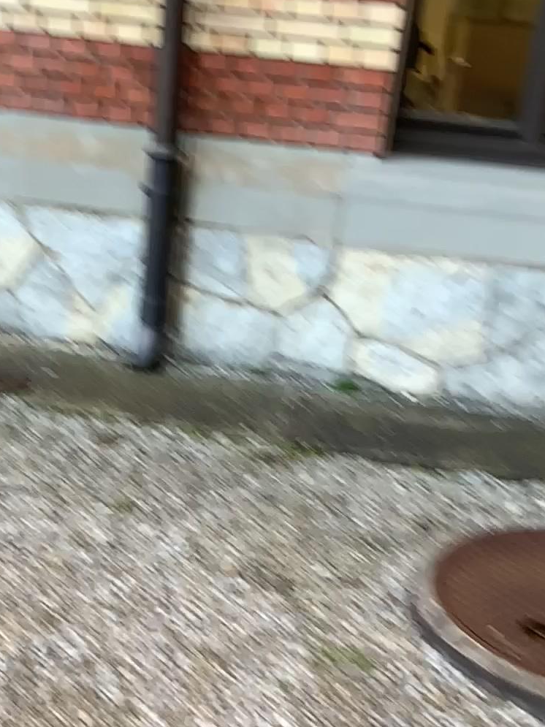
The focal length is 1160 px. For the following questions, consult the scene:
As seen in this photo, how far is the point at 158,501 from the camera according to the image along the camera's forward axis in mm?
3402

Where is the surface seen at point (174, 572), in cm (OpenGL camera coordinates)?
(-26, -55, -299)

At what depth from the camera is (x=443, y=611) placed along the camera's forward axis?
9.24 feet

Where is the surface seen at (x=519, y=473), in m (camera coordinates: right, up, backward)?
(0.83, -0.37, -3.93)

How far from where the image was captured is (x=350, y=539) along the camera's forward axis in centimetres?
328

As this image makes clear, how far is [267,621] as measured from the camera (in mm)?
2800

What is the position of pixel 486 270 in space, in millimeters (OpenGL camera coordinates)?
(783, 333, -4345)

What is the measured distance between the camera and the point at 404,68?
4559 mm

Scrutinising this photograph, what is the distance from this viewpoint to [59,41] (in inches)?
173

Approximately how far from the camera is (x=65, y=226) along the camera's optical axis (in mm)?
4500

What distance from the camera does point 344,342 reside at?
451 cm

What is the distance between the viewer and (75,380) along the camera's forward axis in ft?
14.3

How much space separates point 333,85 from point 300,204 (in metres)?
0.44
